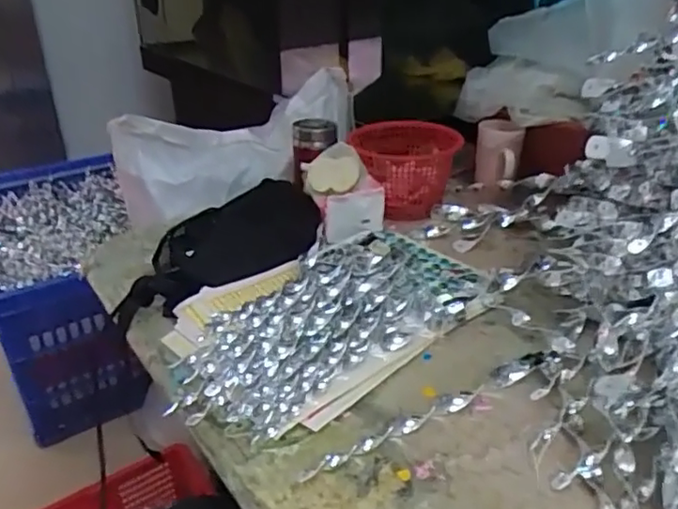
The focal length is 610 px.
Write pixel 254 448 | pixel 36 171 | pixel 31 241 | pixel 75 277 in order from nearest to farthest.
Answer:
pixel 254 448 < pixel 75 277 < pixel 31 241 < pixel 36 171

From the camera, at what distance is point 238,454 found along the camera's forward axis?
0.557m

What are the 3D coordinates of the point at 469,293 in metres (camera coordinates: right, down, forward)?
(0.163, 0.048, 0.761)

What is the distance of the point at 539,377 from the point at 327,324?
0.227 metres

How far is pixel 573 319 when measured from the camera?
728mm

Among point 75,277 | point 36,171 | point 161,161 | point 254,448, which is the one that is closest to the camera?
point 254,448

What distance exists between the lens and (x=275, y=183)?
3.223ft

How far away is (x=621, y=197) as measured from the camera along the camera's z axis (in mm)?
719

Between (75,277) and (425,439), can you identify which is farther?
(75,277)

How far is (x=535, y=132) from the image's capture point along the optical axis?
104.4 cm

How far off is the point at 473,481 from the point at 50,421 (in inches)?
50.85

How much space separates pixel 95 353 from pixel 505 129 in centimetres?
105.8

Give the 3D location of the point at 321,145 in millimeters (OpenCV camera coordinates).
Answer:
(-28, -179, 1000)

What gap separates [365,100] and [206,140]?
59.4cm

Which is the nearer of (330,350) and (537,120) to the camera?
(330,350)

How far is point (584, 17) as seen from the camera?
3.611ft

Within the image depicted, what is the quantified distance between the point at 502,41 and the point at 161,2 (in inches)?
44.98

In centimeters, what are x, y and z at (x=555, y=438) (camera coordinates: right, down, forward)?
(19.6, 16.6, 55.3)

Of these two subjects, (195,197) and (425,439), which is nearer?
(425,439)

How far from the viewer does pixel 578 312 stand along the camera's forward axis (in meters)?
0.725

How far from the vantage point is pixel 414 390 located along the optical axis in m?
0.632

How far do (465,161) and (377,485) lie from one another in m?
0.790

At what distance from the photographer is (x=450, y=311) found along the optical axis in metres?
0.717
